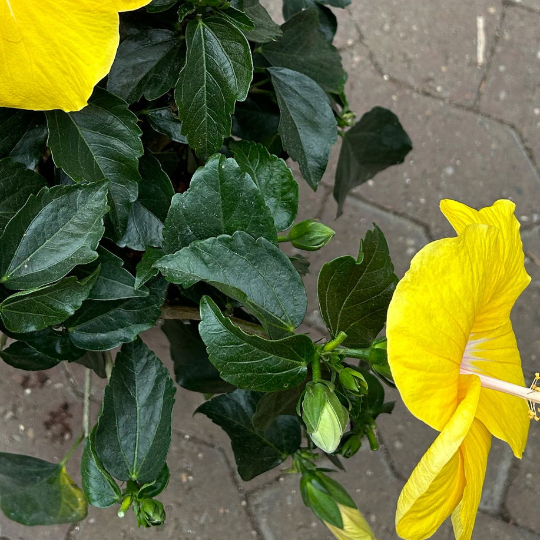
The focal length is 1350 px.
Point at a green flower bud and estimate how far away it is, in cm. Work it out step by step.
Location: (324, 414)
Edge pixels: (315, 381), (332, 452)
Apparent span = sqrt((332 - 315)^2 + (452 - 381)^2) = 73 px
Real span ≈ 2.7 cm
Depth = focal length * real span / apparent span = 1350 * 2.7 / 73 = 49.9 cm
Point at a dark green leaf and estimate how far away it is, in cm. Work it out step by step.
Location: (211, 82)
Edge pixels: (202, 158), (221, 18)
Apparent span = sqrt((221 - 202)^2 + (158 - 18)^2) = 141 px
Real span ≈ 5.7 cm
Depth = focal length * real span / apparent span = 1350 * 5.7 / 141 = 54.6 cm
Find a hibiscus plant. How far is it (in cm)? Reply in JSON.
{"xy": [75, 119], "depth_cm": 55.9}
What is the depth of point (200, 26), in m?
0.551
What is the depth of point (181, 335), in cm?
68.4
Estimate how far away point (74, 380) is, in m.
0.882
